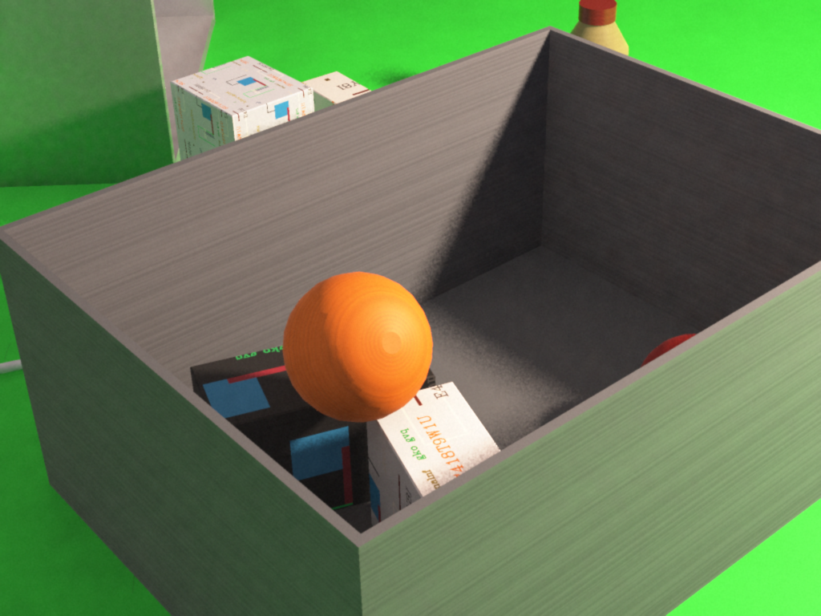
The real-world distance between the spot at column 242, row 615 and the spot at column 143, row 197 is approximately 24 cm.
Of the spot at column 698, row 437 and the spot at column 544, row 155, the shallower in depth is the spot at column 698, row 437.
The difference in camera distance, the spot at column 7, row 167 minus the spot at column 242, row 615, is 46 cm.
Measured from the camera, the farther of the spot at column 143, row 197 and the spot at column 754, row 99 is the spot at column 754, row 99.
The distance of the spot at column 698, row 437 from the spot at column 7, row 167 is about 66 cm.
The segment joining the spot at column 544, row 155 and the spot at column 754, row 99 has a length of 34 cm.
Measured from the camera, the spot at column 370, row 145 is 79 cm away.
